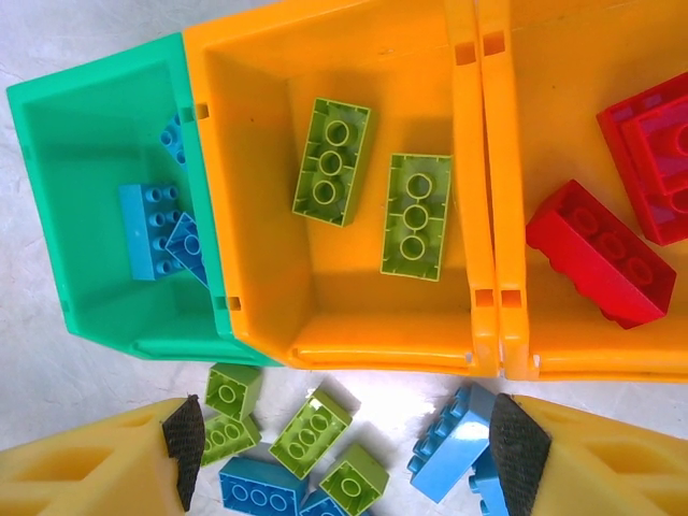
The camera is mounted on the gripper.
Q: Left or right of the claw is the green bin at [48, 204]? Reply in plain English.
A: I'm going with left.
Q: What's the approach-axis offset to the green bin from the fingertips? Reply in plain English.
A: Around 160 mm to go.
